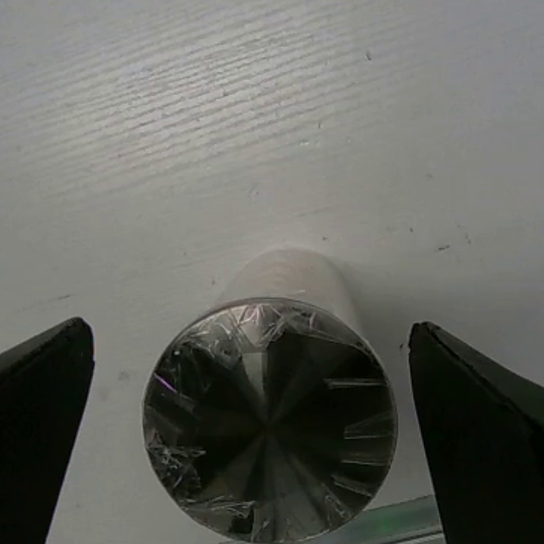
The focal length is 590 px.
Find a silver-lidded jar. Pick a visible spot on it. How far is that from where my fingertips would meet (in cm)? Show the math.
Where the fingertips would meet: at (250, 333), depth ≈ 14.9 cm
Silver-lidded jar: at (269, 408), depth ≈ 15.4 cm
Ahead = object depth - fingertip depth = 15.4 - 14.9 = 0.5 cm
Right of the fingertips ≈ 0.5 cm
Down from the fingertips ≈ 2.0 cm
Total distance = sqrt(ahead^2 + right^2 + down^2) = sqrt(0.5^2 + 0.5^2 + 2.0^2) = 2.1 cm
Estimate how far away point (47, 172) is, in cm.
30.3
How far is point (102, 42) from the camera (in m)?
0.29
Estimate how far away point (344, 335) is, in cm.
15.0
